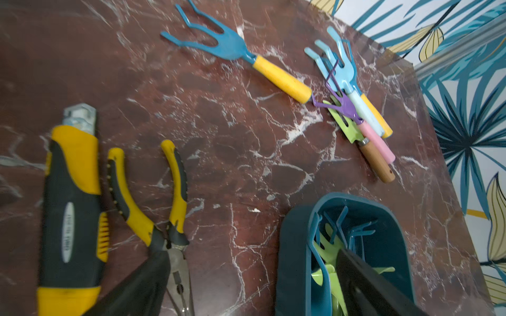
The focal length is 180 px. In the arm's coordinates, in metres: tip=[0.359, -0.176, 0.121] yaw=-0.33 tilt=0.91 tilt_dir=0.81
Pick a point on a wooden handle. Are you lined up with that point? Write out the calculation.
Wooden handle: pixel (380, 167)
Spot straight below the gripper: (204, 241)
Offset right in the picture ≈ 0.306 m
Offset up in the picture ≈ 0.106 m
Picture right, in the arm's axes = (cos(yaw), sin(yaw)) = (cos(-0.33), sin(-0.33)) = (0.946, -0.324)
Picture up, in the arm's axes = (-sin(yaw), cos(yaw)) = (0.324, 0.946)
Move = offset right × picture right + offset up × picture up = 0.306 × (0.946, -0.324) + 0.106 × (0.324, 0.946) = (0.324, 0.001) m
Goal = tip + move = (0.359, -0.176) + (0.324, 0.001) = (0.683, -0.175) m
Distance to move = √(0.324² + 0.001²) = 0.324 m
Lined up (within 0.02 m)? 0.324 ≥ 0.02, so no
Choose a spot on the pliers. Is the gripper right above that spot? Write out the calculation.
Pliers: pixel (143, 226)
Spot straight below the gripper: (204, 241)
Offset right in the picture ≈ -0.057 m
Offset up in the picture ≈ 0.014 m
Picture right, in the arm's axes = (cos(yaw), sin(yaw)) = (cos(-0.33), sin(-0.33)) = (0.946, -0.324)
Picture up, in the arm's axes = (-sin(yaw), cos(yaw)) = (0.324, 0.946)
Move = offset right × picture right + offset up × picture up = -0.057 × (0.946, -0.324) + 0.014 × (0.324, 0.946) = (-0.049, 0.032) m
Goal = tip + move = (0.359, -0.176) + (-0.049, 0.032) = (0.310, -0.144) m
Distance to move = √((-0.049)² + 0.032²) = 0.059 m
Lined up (within 0.02 m)? 0.059 ≥ 0.02, so no
